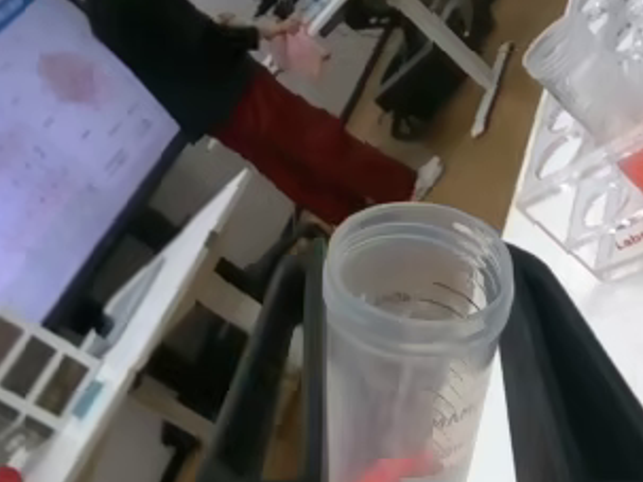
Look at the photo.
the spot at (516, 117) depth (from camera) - 2.42 m
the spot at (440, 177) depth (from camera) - 2.68 m
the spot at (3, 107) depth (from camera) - 2.96 m
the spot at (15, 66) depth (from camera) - 3.05 m
